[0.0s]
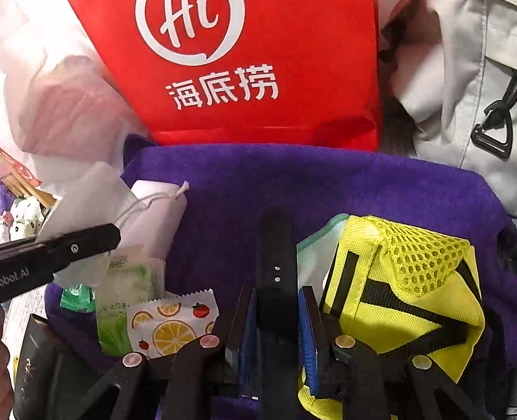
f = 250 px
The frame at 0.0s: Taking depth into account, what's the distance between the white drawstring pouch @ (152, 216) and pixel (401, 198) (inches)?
7.4
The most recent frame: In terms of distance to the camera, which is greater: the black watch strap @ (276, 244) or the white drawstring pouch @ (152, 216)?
white drawstring pouch
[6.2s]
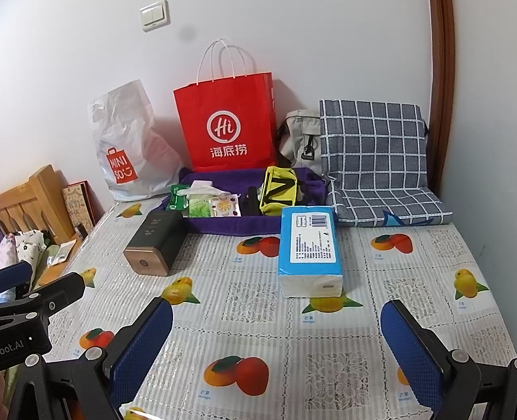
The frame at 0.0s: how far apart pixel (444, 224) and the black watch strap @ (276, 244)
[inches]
4.6
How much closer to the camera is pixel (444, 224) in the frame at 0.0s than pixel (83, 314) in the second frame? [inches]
8.7
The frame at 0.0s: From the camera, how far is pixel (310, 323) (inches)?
3.4
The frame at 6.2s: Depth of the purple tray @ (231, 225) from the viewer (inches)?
18.9
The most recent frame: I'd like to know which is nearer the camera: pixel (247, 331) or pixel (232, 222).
pixel (247, 331)
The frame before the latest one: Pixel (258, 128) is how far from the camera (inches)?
7.5
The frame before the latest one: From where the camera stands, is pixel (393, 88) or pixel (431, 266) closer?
pixel (431, 266)
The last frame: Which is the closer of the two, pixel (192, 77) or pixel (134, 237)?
pixel (134, 237)
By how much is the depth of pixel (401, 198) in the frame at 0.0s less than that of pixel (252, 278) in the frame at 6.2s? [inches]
9.4
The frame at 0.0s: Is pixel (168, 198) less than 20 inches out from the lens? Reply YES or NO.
YES
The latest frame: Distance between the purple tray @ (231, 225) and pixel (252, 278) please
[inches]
4.8
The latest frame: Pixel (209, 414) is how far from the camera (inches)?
8.7
